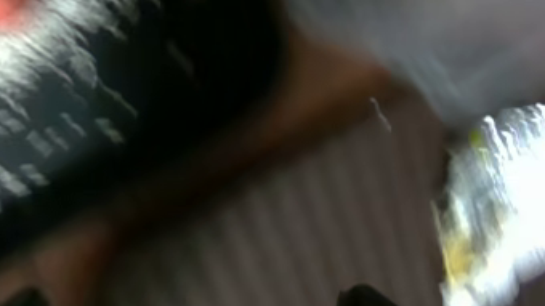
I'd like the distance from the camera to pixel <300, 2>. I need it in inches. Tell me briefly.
Pixel <300, 2> sits 10.2 inches from the camera.

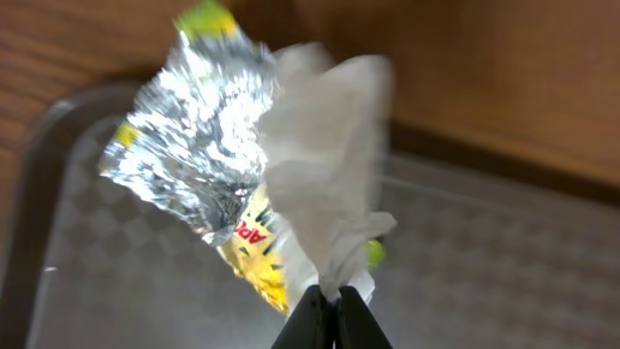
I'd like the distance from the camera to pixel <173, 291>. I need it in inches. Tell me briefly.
Pixel <173, 291> sits 7.9 inches from the camera.

